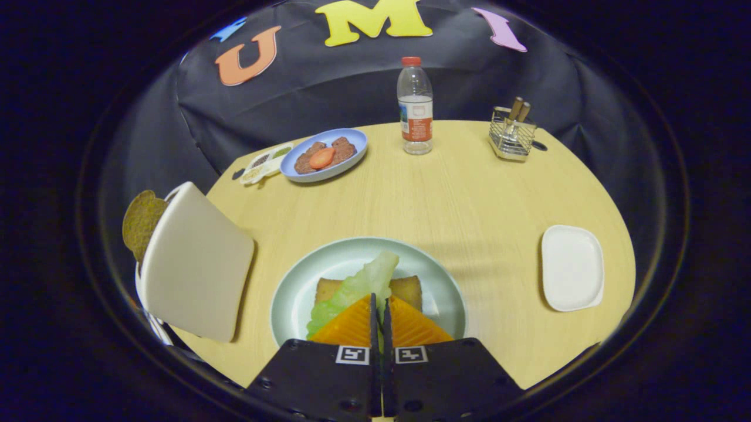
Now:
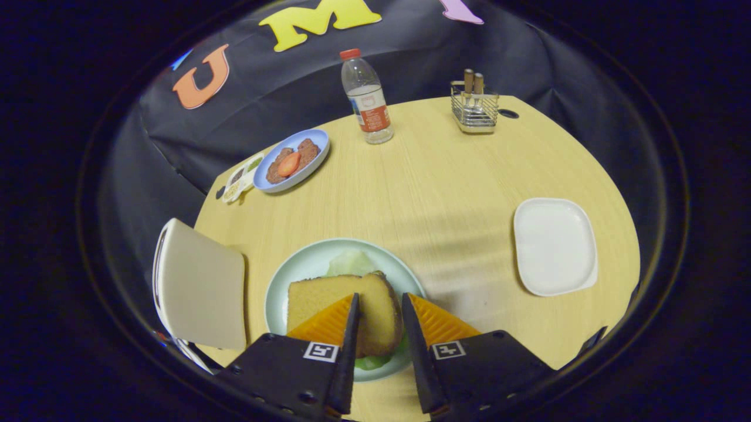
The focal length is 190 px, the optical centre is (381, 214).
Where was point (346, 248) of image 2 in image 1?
[380, 248]
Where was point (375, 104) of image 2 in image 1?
[424, 114]
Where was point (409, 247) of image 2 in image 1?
[444, 256]
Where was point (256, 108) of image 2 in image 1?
[295, 98]
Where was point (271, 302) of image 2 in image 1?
[281, 294]
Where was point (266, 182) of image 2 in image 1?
[293, 171]
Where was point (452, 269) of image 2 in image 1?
[484, 281]
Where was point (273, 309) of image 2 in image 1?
[281, 301]
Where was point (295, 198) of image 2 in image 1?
[324, 193]
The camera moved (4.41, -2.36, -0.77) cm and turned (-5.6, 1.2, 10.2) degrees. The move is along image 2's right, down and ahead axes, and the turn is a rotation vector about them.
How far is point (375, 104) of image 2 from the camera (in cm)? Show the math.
Match in image 1: (424, 114)
Lens distortion: too large to triangulate
Estimated depth ~ 27.8 cm
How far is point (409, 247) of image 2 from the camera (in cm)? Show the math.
Match in image 1: (444, 256)
Lens distortion: too large to triangulate
Estimated depth ~ 22.4 cm
